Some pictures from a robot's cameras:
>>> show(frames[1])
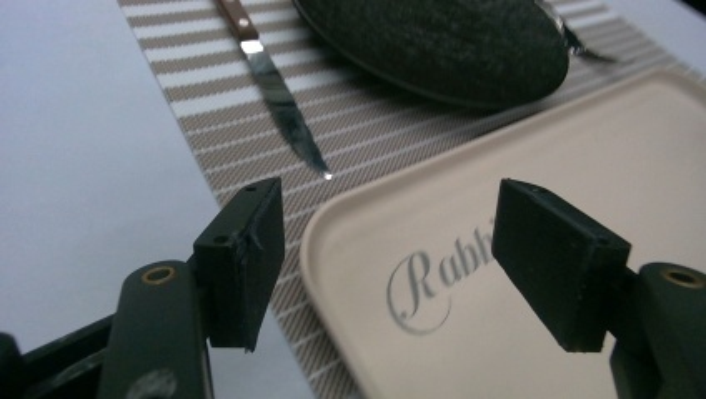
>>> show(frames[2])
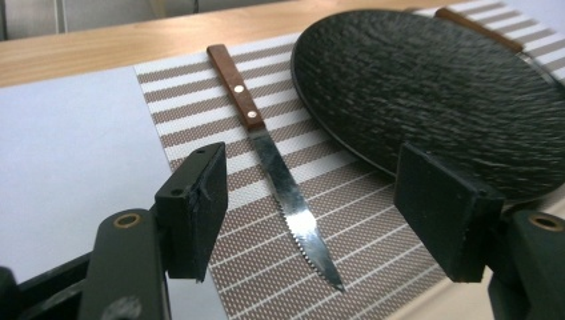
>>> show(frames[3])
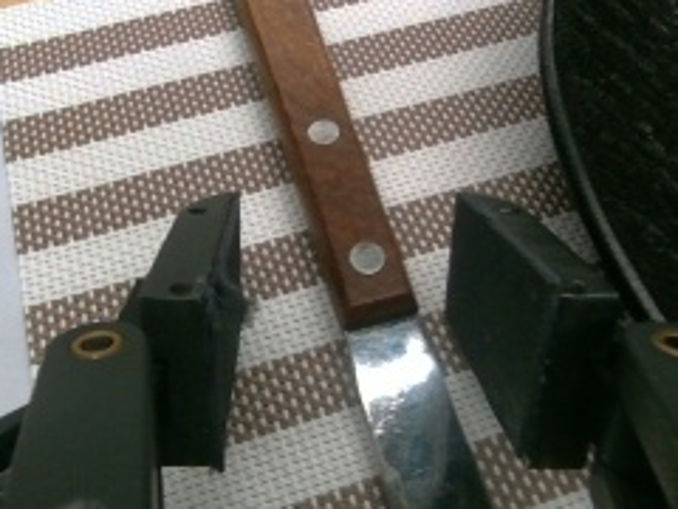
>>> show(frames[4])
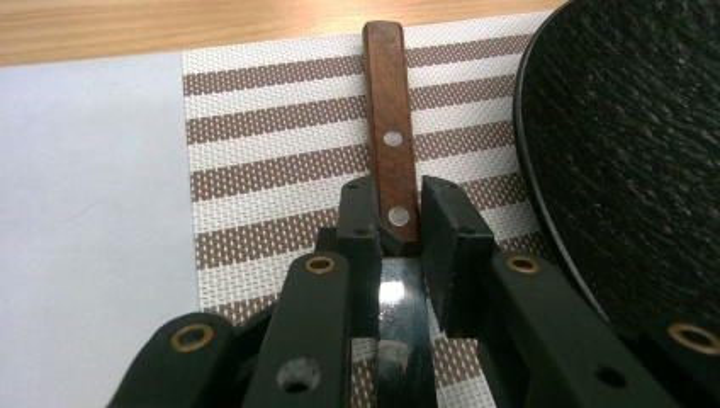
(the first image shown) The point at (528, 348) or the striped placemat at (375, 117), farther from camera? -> The striped placemat at (375, 117).
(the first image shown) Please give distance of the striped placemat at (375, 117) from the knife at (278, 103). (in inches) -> Around 2.3 inches.
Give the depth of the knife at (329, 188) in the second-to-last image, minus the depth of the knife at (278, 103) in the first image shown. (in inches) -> -3.6 inches.
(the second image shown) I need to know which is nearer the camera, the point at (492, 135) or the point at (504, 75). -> The point at (492, 135).
